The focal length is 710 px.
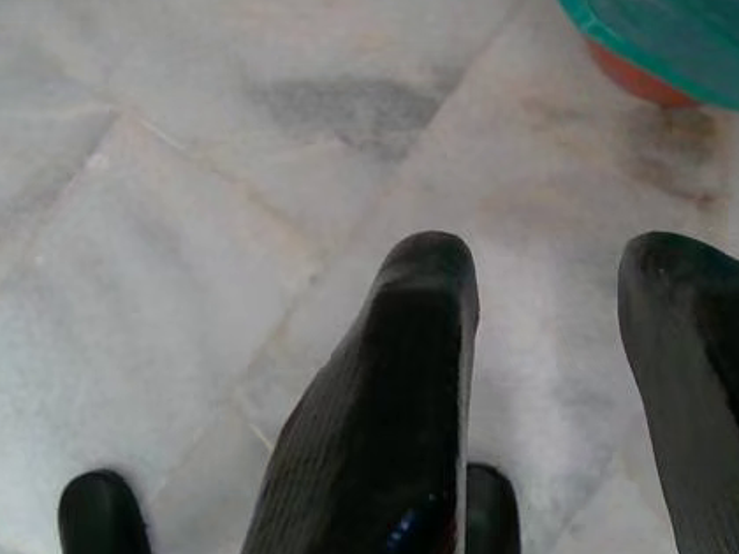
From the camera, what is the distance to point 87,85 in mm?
767

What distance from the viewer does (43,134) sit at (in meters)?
0.764

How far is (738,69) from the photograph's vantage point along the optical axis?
0.451 metres

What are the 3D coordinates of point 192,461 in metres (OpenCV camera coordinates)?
(-0.158, 0.167, 0.679)

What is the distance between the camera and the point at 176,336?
701 mm

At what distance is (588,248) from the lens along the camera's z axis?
65.4 centimetres

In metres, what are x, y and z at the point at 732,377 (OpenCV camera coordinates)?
(0.033, 0.009, 0.062)

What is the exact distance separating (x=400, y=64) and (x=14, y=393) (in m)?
0.490

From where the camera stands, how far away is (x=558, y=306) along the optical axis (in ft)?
2.132

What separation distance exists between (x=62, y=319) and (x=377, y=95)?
0.377 meters

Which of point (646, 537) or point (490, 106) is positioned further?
point (490, 106)

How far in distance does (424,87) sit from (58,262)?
40.3cm

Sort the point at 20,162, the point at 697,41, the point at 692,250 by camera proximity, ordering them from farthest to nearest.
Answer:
the point at 20,162 > the point at 697,41 > the point at 692,250

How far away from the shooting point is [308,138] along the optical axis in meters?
0.713

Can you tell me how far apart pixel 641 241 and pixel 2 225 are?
774 mm

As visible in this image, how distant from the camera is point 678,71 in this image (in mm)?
477

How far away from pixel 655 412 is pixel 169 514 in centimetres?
65.6

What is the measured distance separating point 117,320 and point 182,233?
0.338 ft

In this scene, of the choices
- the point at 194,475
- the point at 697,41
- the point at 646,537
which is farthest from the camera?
the point at 194,475

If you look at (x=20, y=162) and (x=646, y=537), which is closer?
(x=646, y=537)

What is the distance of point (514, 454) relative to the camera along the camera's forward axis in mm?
635

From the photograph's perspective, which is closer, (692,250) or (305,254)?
(692,250)

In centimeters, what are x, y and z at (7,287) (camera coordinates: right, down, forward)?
(-35.3, 0.9, 74.0)
